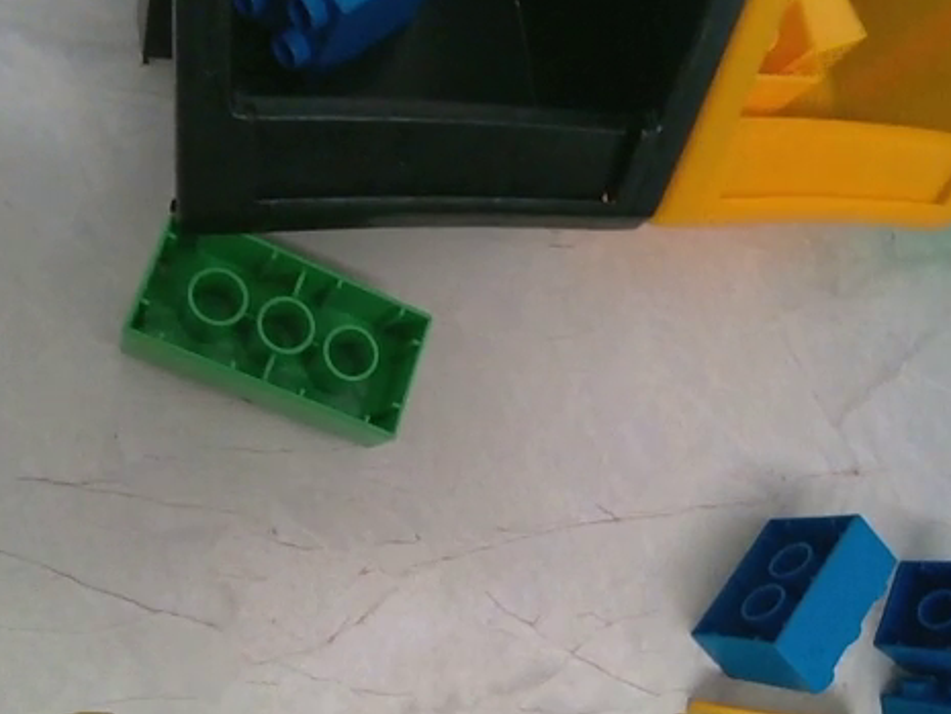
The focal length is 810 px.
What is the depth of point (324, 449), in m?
0.202
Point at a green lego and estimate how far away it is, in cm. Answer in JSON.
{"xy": [234, 314], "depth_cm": 18.0}
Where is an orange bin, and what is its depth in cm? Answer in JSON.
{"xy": [880, 93], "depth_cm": 26.0}
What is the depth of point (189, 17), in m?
0.139
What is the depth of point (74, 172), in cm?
18.8
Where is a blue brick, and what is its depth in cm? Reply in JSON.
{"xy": [780, 627], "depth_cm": 20.8}
